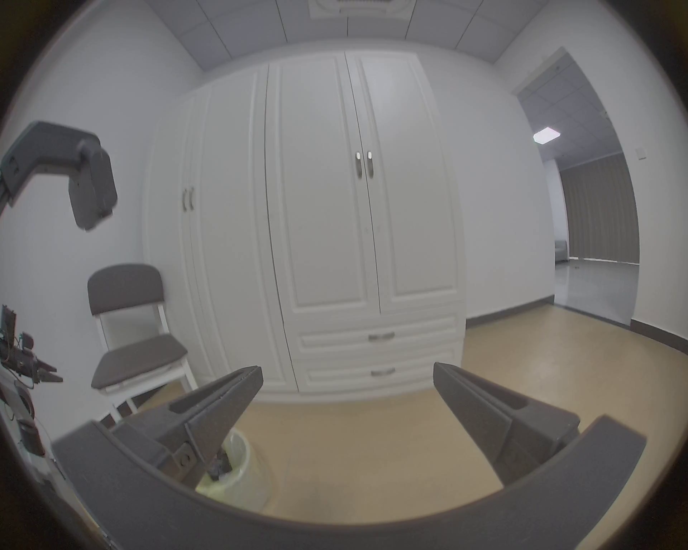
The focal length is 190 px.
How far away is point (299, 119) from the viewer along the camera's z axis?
2.067 feet

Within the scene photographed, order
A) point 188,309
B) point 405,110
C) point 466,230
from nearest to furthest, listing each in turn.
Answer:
point 405,110, point 188,309, point 466,230

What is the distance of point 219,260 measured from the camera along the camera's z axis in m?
0.700

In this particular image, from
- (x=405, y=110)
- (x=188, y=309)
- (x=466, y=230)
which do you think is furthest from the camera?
(x=466, y=230)

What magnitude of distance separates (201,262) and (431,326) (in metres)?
1.050

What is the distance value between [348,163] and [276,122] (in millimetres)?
376

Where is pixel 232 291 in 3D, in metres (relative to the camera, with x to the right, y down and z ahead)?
(-0.475, 0.068, 0.717)

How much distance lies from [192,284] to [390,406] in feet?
3.516

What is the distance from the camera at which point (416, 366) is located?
2.521 ft

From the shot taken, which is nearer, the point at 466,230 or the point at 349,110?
the point at 349,110

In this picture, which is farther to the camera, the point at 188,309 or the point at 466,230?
the point at 466,230

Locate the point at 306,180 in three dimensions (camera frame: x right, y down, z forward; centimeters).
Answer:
(-14.6, -37.0, 66.7)

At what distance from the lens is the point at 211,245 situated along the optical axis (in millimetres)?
691

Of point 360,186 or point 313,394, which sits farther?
point 313,394

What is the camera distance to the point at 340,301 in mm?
729

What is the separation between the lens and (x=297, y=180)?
66.6cm

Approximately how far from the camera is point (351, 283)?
2.364 feet

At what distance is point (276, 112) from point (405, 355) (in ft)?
3.971

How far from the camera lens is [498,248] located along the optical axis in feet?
4.122

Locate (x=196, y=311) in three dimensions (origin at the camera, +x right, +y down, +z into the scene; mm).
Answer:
(-699, 169, 726)

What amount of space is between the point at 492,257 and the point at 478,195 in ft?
1.673

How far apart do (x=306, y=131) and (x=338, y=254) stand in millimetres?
529

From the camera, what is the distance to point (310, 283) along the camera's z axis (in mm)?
718
